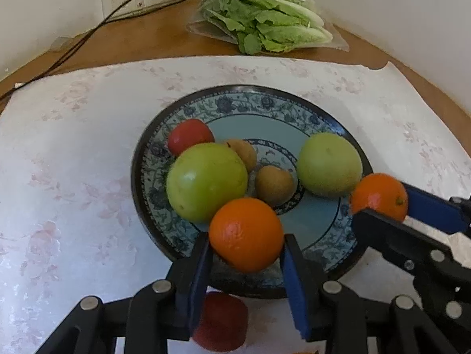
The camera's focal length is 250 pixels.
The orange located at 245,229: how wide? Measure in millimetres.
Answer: about 34mm
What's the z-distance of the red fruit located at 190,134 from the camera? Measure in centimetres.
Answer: about 15.1cm
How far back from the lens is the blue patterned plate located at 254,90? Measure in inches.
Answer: about 8.4in
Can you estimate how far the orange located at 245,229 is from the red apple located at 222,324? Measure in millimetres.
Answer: about 46mm
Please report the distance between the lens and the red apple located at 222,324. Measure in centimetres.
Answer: about 9.6cm
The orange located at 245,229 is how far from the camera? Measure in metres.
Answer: about 0.103m
